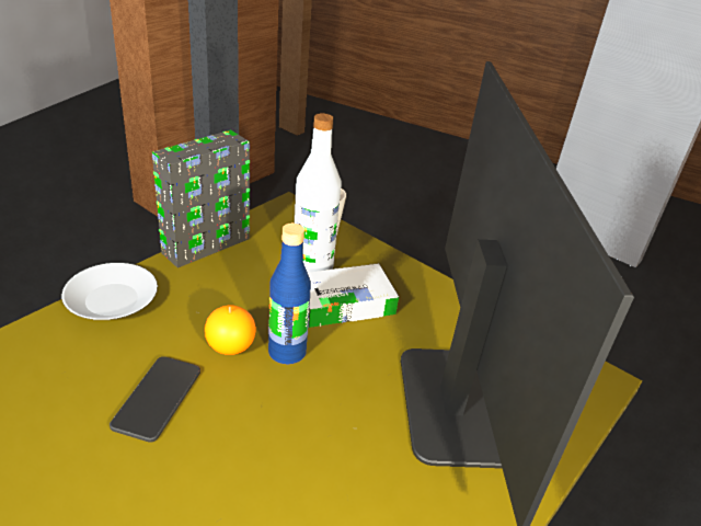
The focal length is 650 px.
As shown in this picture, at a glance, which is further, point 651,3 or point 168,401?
point 651,3

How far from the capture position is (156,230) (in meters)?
2.652

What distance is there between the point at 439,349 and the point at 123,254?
1777 millimetres

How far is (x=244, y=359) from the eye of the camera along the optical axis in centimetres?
100.0

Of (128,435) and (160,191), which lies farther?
(160,191)

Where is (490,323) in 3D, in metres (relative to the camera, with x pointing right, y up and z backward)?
(0.180, -0.079, -0.838)

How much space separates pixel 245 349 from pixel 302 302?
5.13 inches

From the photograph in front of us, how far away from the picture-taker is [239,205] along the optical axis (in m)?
1.199

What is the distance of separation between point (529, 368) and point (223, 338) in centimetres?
46.6

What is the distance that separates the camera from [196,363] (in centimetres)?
98.4

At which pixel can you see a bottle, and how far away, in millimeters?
[319, 199], 1076 millimeters

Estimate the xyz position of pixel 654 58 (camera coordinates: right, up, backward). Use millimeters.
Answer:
(1109, 745, -2380)

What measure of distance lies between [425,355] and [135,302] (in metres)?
0.488

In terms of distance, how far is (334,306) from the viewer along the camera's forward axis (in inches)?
41.84

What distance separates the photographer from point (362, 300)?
42.50 inches

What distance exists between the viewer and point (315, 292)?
108.7cm

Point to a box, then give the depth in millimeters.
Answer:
(202, 196), 1126 millimeters

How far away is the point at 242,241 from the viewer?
125.3cm

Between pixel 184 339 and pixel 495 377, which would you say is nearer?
pixel 495 377
